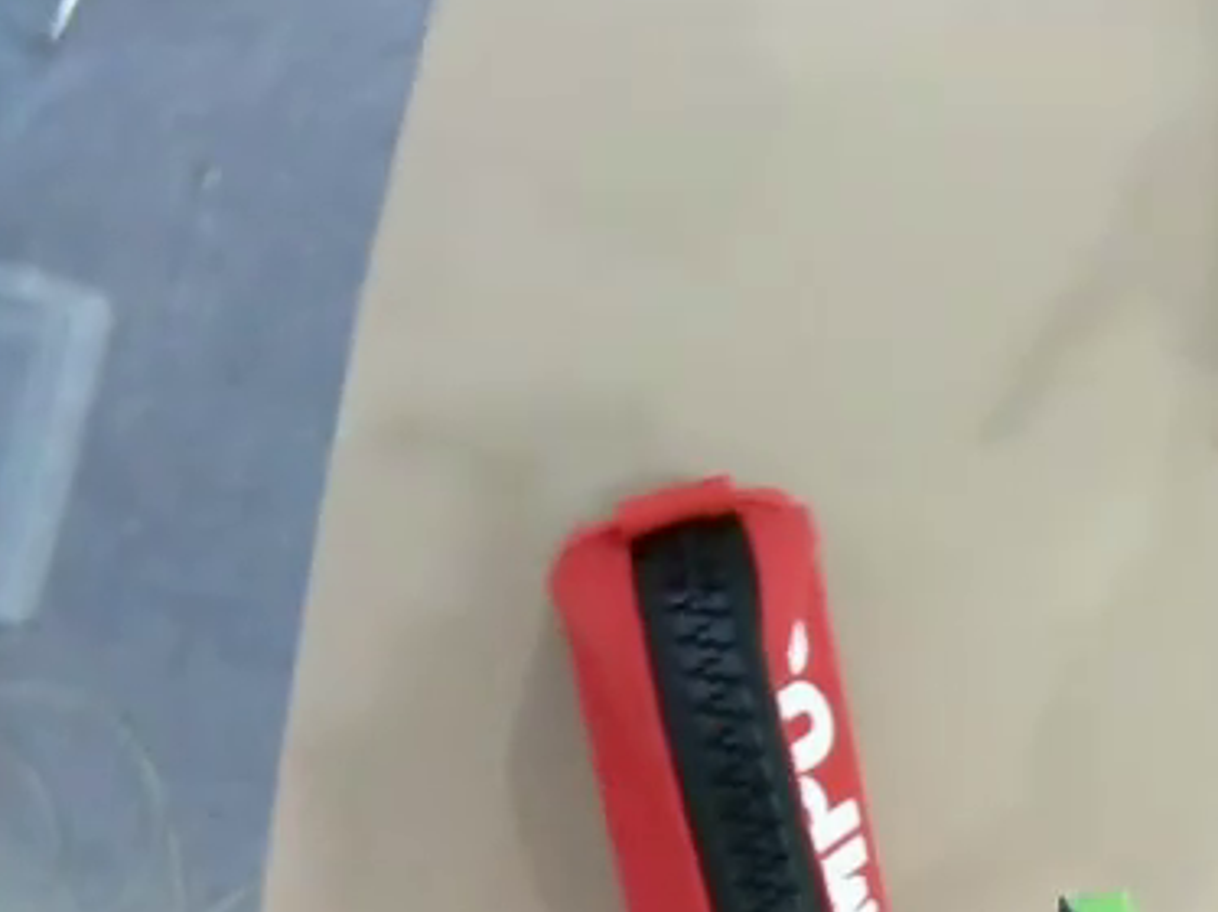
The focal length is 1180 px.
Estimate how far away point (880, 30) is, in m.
0.356
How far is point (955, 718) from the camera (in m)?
0.362
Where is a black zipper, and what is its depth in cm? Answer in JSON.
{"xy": [692, 568], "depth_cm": 27.2}
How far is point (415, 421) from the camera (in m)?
0.356
